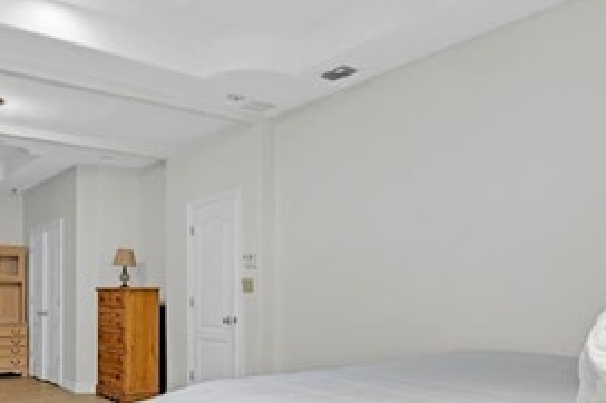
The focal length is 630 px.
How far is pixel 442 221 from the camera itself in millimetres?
3669

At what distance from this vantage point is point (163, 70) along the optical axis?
13.2ft

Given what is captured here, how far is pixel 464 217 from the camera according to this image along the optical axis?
3.55 m

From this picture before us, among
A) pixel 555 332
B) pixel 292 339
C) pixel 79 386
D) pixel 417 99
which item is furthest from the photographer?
pixel 79 386

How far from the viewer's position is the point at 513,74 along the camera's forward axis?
3439 millimetres

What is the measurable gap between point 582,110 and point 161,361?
4713mm

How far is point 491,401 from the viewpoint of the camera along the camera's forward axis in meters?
1.75

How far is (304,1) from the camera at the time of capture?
3.68 m

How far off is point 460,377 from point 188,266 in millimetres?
3890

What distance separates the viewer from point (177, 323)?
590cm

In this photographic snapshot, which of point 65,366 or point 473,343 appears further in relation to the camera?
point 65,366

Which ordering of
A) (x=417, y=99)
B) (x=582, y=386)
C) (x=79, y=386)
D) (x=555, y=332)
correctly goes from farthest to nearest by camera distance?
1. (x=79, y=386)
2. (x=417, y=99)
3. (x=555, y=332)
4. (x=582, y=386)

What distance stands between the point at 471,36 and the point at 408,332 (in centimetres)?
172

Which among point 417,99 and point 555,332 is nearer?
point 555,332

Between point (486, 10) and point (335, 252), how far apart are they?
181cm

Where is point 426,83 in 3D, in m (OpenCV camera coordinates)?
(0.73, -0.68, 3.90)

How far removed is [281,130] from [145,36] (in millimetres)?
1410

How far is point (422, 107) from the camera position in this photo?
12.8 feet

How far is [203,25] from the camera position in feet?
13.0

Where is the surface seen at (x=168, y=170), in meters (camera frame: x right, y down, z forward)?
(-1.31, -0.27, 6.24)

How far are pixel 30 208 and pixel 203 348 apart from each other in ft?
13.3

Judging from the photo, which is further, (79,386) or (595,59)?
(79,386)

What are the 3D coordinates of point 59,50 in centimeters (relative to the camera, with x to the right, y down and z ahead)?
(-139, -84, 373)
